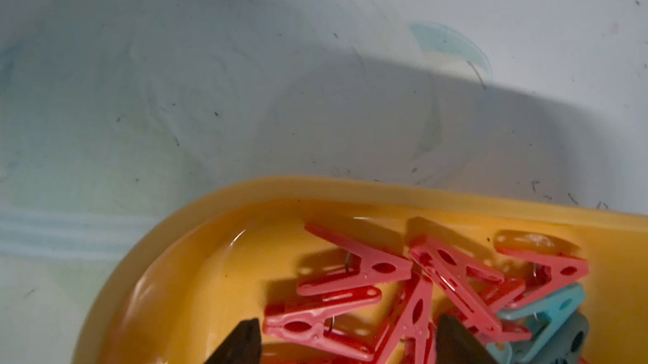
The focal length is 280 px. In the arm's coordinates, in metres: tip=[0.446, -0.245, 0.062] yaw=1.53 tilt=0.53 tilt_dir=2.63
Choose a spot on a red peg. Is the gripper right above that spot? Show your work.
Red peg: pixel (406, 322)
Spot straight below the gripper: (328, 277)
Gap right in the image ≈ 0.038 m
Gap up in the image ≈ -0.023 m
Image right, in the arm's axes = (cos(yaw), sin(yaw)) = (cos(1.53), sin(1.53)) = (0.041, 0.999)
Image up, in the arm's axes = (-sin(yaw), cos(yaw)) = (-0.999, 0.041)
Move = gap right × image right + gap up × image up = 0.038 × (0.041, 0.999) + (-0.023) × (-0.999, 0.041) = (0.025, 0.037) m
Target = tip + move = (0.446, -0.245) + (0.025, 0.037) = (0.471, -0.208) m
Length of the move = √(0.025² + 0.037²) = 0.045 m
Lined up (within 0.02 m)? 0.045 ≥ 0.02, so no
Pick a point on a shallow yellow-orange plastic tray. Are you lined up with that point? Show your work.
Shallow yellow-orange plastic tray: pixel (222, 258)
Spot straight below the gripper: (328, 277)
Gap right in the image ≈ -0.047 m
Gap up in the image ≈ 0.011 m
Image right, in the arm's axes = (cos(yaw), sin(yaw)) = (cos(1.53), sin(1.53)) = (0.041, 0.999)
Image up, in the arm's axes = (-sin(yaw), cos(yaw)) = (-0.999, 0.041)
Move = gap right × image right + gap up × image up = -0.047 × (0.041, 0.999) + 0.011 × (-0.999, 0.041) = (-0.013, -0.047) m
Target = tip + move = (0.446, -0.245) + (-0.013, -0.047) = (0.433, -0.292) m
Length of the move = √((-0.013)² + (-0.047)²) = 0.049 m
Lined up (within 0.02 m)? 0.049 ≥ 0.02, so no
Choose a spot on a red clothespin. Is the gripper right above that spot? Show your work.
Red clothespin: pixel (379, 267)
Spot straight below the gripper: (328, 277)
Gap right in the image ≈ 0.025 m
Gap up in the image ≈ 0.002 m
Image right, in the arm's axes = (cos(yaw), sin(yaw)) = (cos(1.53), sin(1.53)) = (0.041, 0.999)
Image up, in the arm's axes = (-sin(yaw), cos(yaw)) = (-0.999, 0.041)
Move = gap right × image right + gap up × image up = 0.025 × (0.041, 0.999) + 0.002 × (-0.999, 0.041) = (-0.001, 0.025) m
Target = tip + move = (0.446, -0.245) + (-0.001, 0.025) = (0.445, -0.220) m
Length of the move = √((-0.001)² + 0.025²) = 0.025 m
Lined up (within 0.02 m)? 0.025 ≥ 0.02, so no
